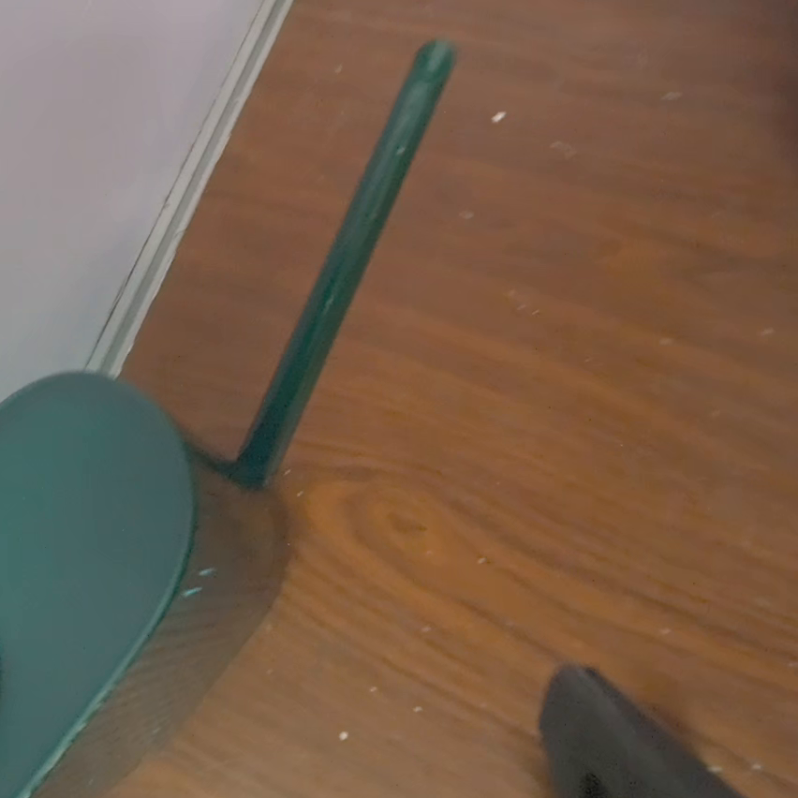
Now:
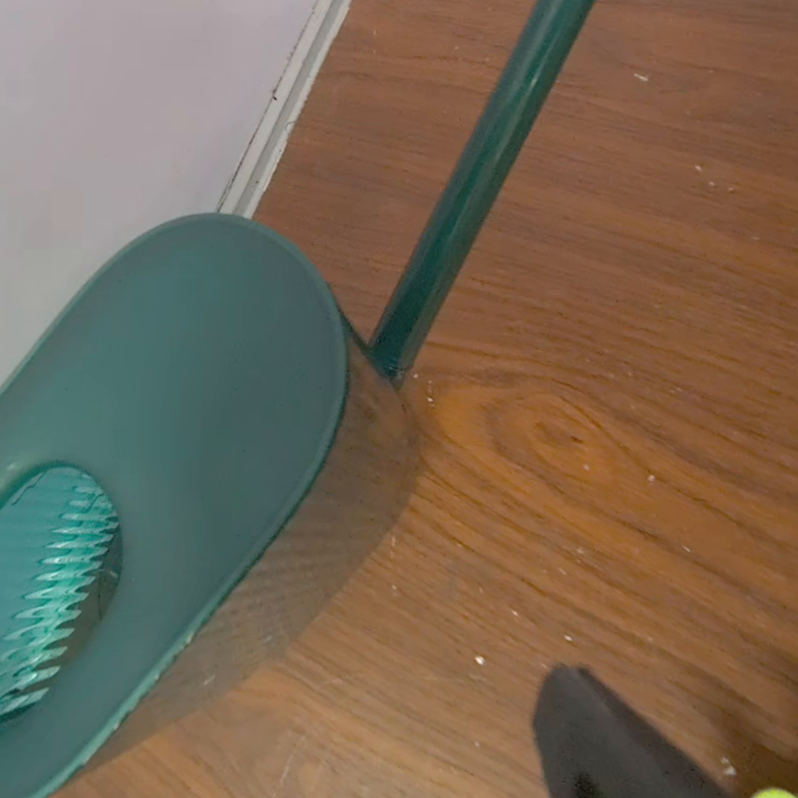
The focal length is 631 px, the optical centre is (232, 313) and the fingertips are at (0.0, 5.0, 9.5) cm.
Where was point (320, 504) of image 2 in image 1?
[190, 609]
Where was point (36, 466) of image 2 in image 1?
out of view
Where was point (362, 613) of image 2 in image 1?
[240, 697]
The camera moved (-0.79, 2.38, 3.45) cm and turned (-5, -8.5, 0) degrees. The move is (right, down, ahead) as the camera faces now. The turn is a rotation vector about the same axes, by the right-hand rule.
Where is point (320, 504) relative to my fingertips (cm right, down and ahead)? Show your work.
Same point in image 1: (190, 609)
Lens distortion: small, but non-square pixels can throw off triangulation
Depth ~ 14.6 cm
Right of the camera ~ 2.0 cm
Down from the camera ~ 4.1 cm
From the fingertips = (right, down, depth) - fingertips = (2.0, 4.1, 14.6) - (0.0, 5.0, 9.5) = (2.0, -0.9, 5.1) cm
Would closing now pinch that exact spot? no
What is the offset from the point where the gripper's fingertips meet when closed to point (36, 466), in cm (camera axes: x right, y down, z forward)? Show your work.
Same point in image 1: out of view, so can't triangulate
Depth ~ 16.7 cm
Right of the camera ~ -5.2 cm
Down from the camera ~ 3.8 cm
From the fingertips = (right, down, depth) - fingertips = (-5.2, 3.8, 16.7) - (0.0, 5.0, 9.5) = (-5.2, -1.2, 7.2) cm
Would closing now pinch that exact spot? no
